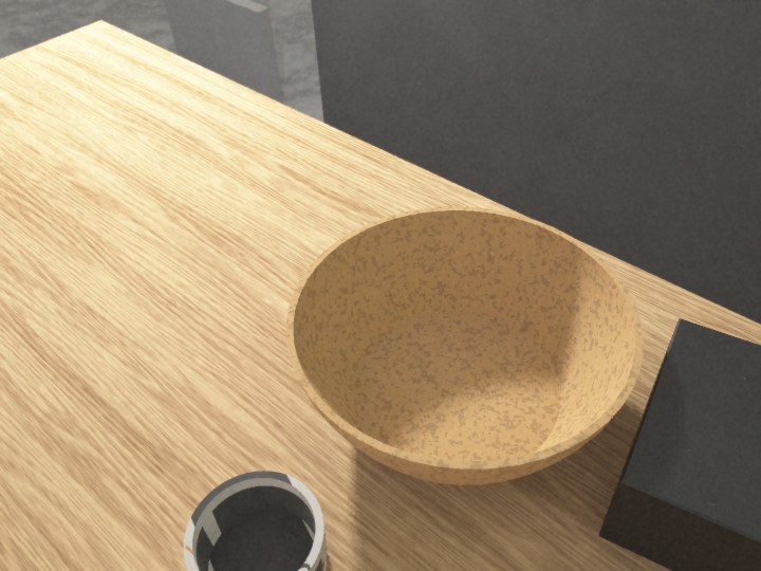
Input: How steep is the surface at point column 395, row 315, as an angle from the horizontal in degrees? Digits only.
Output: 56
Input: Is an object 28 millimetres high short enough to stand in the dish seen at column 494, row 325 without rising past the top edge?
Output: Yes.
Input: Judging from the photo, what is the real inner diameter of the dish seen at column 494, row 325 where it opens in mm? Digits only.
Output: 135
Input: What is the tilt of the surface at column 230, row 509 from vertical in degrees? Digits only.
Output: 3
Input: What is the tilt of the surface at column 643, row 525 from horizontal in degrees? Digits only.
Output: 90
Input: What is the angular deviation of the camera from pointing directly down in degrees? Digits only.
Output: 46
